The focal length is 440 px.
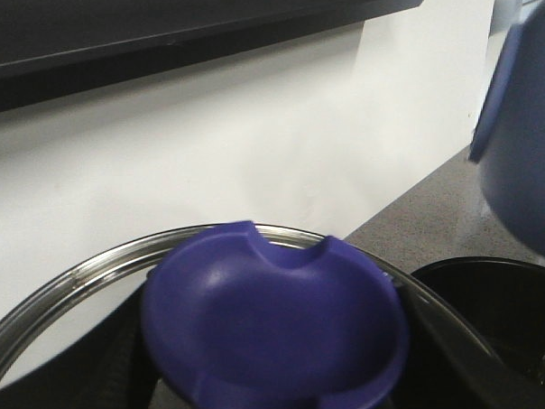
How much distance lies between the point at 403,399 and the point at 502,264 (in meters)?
0.300

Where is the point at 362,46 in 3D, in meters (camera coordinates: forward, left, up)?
(0.502, -0.102, 0.180)

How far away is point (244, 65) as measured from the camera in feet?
1.265

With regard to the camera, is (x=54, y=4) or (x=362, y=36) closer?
(x=54, y=4)

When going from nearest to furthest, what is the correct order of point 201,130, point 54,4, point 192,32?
point 54,4 → point 192,32 → point 201,130

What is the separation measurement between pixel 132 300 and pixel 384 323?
0.052 meters

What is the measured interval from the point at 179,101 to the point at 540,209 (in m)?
0.260

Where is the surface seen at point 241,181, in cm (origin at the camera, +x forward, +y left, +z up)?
(43.2, 3.0, 2.2)

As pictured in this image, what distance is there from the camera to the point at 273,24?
1.007 feet

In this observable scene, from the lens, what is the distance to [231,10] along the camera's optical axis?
11.21 inches

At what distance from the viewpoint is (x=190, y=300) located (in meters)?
0.095

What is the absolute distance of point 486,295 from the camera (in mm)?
374

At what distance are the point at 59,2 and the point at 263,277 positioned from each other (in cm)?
20.4

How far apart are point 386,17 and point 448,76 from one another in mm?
220

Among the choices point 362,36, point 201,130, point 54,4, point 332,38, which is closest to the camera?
point 54,4

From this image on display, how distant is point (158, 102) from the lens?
0.336 m

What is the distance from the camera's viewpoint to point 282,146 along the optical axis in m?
0.460

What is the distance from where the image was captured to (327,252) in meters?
0.103

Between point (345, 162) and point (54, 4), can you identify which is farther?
point (345, 162)

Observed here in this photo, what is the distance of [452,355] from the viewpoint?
7.6 cm

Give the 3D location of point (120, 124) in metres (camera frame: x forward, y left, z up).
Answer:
(0.320, 0.109, 0.058)

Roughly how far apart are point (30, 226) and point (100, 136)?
0.074 meters

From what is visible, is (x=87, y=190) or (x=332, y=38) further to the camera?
(x=332, y=38)
